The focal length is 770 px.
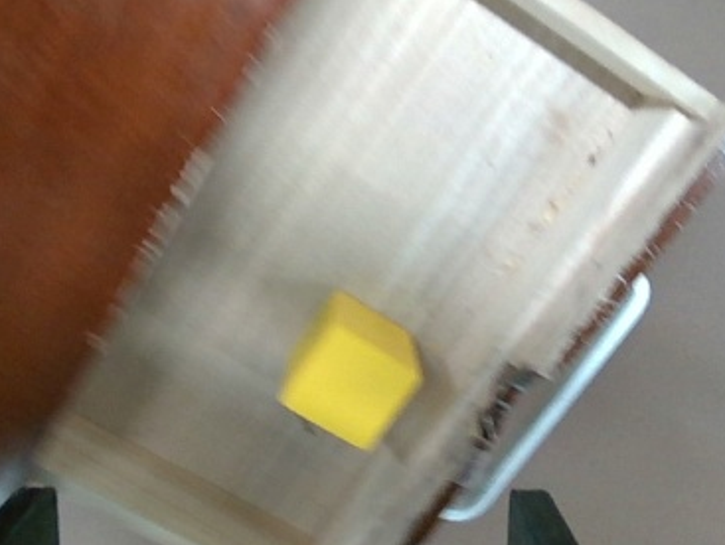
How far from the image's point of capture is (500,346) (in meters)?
0.378

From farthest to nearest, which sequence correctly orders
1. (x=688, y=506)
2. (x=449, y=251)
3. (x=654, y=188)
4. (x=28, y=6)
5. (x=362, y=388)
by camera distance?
(x=688, y=506) > (x=449, y=251) > (x=362, y=388) > (x=654, y=188) > (x=28, y=6)

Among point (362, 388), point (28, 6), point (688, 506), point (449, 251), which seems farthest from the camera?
point (688, 506)

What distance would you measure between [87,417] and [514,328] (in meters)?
0.237

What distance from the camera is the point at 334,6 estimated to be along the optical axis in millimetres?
356

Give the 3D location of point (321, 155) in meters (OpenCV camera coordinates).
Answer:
(-0.021, -0.059, 0.379)

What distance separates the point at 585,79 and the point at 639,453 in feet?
0.990

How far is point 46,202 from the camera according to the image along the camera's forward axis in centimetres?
29.2

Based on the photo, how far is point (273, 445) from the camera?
0.432 meters

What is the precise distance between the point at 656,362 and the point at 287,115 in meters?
0.319

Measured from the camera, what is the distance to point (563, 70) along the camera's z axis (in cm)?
36.7

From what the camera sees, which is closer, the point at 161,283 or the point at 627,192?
the point at 627,192

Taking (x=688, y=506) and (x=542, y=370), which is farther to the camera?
(x=688, y=506)

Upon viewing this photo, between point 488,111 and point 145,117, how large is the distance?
0.565 ft

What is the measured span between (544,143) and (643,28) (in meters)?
0.150

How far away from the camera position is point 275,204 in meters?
0.386

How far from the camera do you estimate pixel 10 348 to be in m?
0.311

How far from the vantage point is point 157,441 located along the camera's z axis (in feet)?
1.417

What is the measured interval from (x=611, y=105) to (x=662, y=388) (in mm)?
247

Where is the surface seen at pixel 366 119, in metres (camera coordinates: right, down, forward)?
(0.002, -0.076, 0.374)

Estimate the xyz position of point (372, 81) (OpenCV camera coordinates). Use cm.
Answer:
(0.5, -9.3, 36.8)

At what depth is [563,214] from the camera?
1.262 feet

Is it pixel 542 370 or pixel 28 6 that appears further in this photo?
pixel 542 370
